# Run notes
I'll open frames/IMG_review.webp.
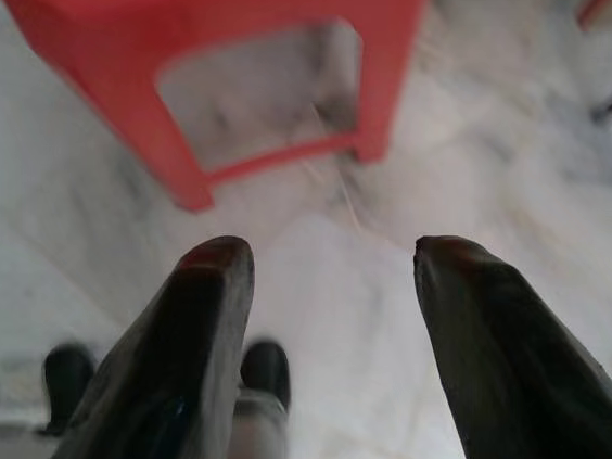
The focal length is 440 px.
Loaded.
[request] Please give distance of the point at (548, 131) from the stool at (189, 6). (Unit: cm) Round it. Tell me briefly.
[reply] Around 65 centimetres.
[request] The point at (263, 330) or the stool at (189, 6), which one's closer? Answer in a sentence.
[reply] That's the stool at (189, 6).
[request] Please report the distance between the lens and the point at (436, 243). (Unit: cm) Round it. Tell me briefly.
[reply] 9 centimetres, roughly.
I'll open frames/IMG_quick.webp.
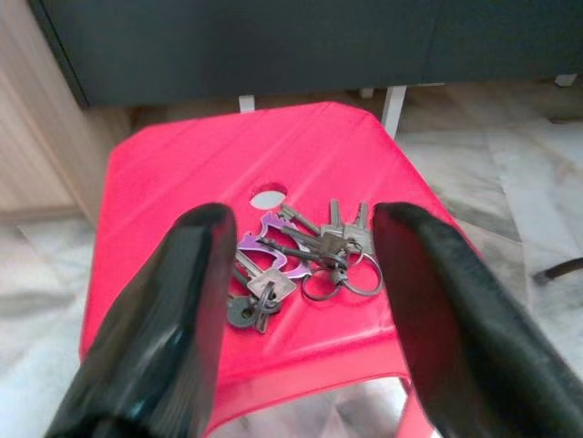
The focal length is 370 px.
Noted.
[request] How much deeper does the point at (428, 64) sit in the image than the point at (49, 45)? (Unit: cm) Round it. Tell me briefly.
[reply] Around 13 centimetres deeper.
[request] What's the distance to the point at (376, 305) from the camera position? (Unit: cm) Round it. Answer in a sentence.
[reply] It's roughly 24 centimetres from the lens.
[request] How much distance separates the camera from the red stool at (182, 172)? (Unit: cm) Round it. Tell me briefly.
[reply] Depth: 32 centimetres.
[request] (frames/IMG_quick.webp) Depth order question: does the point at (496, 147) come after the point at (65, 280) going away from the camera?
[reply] Yes
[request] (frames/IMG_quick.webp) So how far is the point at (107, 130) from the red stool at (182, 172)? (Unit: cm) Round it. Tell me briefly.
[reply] About 74 centimetres apart.
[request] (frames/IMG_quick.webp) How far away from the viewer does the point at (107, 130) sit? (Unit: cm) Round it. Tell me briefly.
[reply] Close to 94 centimetres.
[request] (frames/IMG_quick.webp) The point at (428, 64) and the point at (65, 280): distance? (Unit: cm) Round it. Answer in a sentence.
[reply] It's about 93 centimetres.
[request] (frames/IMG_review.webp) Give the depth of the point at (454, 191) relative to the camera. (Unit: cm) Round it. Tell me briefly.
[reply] Estimated at 68 centimetres.
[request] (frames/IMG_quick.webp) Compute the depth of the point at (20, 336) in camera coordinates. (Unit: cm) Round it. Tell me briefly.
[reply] Roughly 69 centimetres.
